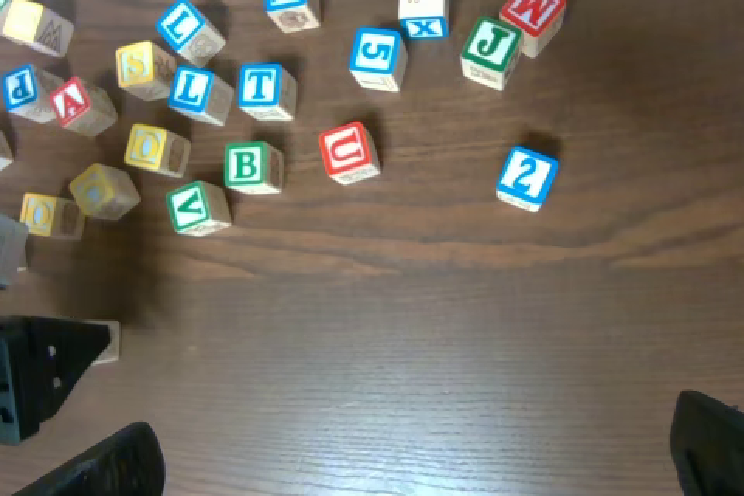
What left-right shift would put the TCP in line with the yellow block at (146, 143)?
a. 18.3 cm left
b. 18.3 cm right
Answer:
a
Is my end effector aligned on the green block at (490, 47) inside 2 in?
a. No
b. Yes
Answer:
a
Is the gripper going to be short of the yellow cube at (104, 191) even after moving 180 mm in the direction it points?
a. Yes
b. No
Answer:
a
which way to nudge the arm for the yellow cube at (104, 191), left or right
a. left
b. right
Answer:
a
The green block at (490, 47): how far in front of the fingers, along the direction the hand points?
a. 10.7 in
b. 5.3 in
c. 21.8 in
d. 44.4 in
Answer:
a
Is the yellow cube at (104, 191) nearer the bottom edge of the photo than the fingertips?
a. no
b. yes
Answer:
a
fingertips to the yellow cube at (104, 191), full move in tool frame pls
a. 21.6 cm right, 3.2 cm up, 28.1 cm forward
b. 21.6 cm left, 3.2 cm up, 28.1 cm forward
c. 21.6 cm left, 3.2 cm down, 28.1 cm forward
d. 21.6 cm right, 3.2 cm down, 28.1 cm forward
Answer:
c
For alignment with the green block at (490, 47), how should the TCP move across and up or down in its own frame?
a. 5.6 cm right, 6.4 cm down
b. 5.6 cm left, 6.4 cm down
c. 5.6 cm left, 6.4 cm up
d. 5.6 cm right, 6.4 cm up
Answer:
d
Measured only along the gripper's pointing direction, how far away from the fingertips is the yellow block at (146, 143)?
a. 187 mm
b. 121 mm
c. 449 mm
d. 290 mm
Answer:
d
